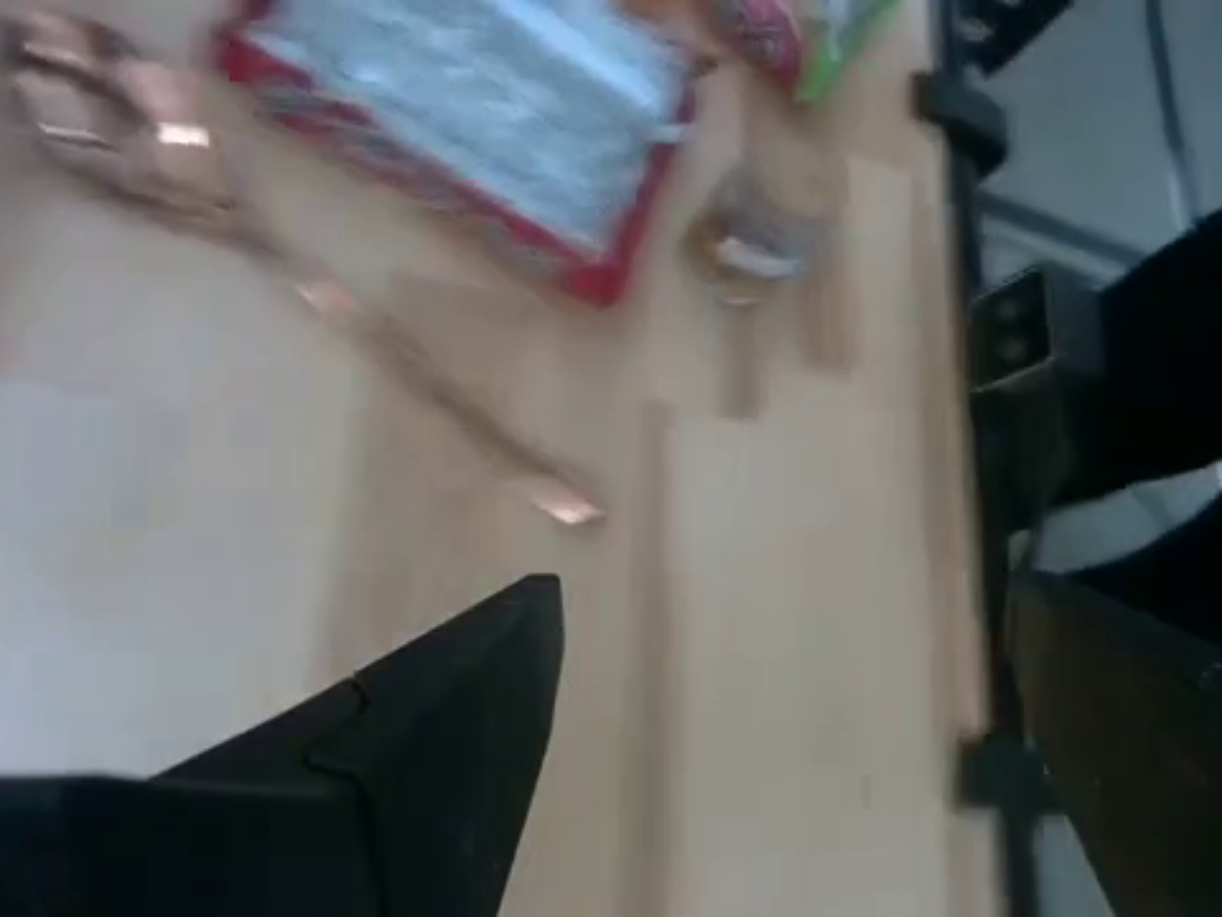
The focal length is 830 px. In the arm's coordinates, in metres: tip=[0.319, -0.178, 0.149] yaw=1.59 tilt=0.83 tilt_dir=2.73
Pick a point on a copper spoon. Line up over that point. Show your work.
Copper spoon: pixel (103, 103)
Spot straight below the gripper: (538, 716)
Offset right in the picture: about -0.137 m
Offset up in the picture: about 0.151 m
Picture right, in the arm's axes = (cos(yaw), sin(yaw)) = (cos(1.59), sin(1.59)) = (-0.019, 1.000)
Picture up, in the arm's axes = (-sin(yaw), cos(yaw)) = (-1.000, -0.019)
Move = offset right * picture right + offset up * picture up = -0.137 * (-0.019, 1.000) + 0.151 * (-1.000, -0.019) = (-0.148, -0.140) m
Target = tip + move = (0.319, -0.178) + (-0.148, -0.140) = (0.171, -0.318) m
Distance to move = sqrt((-0.148)^2 + (-0.140)^2) = 0.204 m
Lined up before moving (within 0.02 m)? 0.204 >= 0.02, so no
